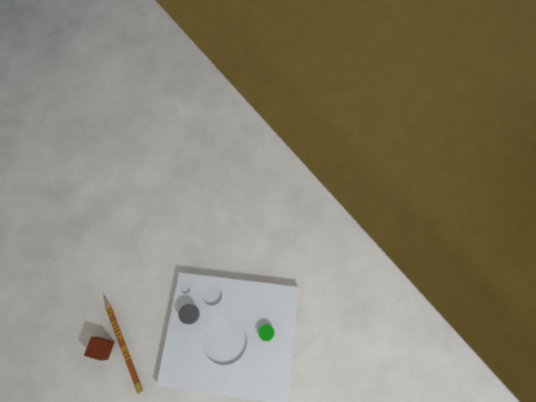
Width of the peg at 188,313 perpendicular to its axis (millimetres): 22 mm
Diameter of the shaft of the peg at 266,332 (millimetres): 18 mm
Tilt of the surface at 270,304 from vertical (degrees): 90 deg
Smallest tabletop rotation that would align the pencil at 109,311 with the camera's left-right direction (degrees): 62 deg
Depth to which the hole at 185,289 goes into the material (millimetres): 4 mm
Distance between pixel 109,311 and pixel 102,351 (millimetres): 45 mm
